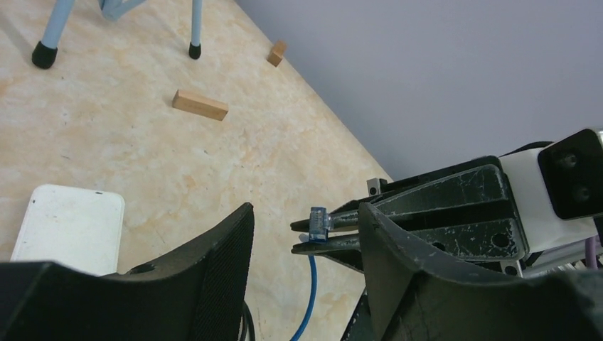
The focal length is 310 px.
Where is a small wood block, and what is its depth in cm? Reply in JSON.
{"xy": [189, 102], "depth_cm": 43.1}
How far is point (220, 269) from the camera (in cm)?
8.5
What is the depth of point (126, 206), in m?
0.319
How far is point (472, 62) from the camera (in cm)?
60.9
